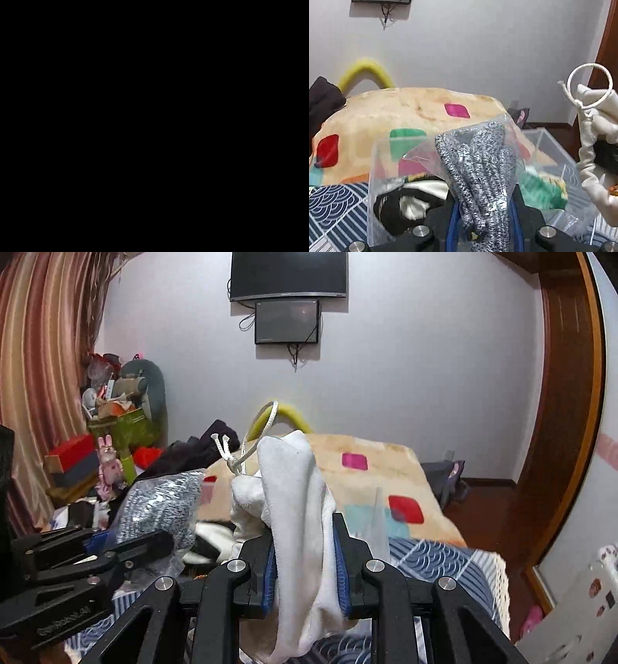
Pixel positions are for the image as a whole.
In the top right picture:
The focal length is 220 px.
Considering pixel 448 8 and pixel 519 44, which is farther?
pixel 519 44

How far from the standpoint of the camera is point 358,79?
134.7 centimetres

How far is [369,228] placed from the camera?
156 millimetres

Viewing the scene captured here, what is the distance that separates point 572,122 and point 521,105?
78.1 centimetres

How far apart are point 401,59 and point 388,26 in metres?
0.250

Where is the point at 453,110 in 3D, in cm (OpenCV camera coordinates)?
(-3.8, -5.5, 78.6)

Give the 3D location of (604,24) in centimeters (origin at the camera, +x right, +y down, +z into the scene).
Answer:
(144.2, -110.5, 172.6)

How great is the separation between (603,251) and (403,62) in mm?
1529

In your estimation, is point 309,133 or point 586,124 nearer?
point 586,124

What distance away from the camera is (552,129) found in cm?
222.8

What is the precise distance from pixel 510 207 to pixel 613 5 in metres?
2.474

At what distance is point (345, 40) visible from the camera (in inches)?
47.16

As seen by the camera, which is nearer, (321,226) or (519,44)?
(321,226)

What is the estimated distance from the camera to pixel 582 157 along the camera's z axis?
13.1cm

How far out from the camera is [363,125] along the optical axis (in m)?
0.534

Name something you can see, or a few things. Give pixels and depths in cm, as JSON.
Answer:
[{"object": "bagged grey knit", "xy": [482, 183], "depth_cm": 10.0}]

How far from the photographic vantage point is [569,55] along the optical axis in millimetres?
1870

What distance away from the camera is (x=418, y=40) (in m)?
1.386
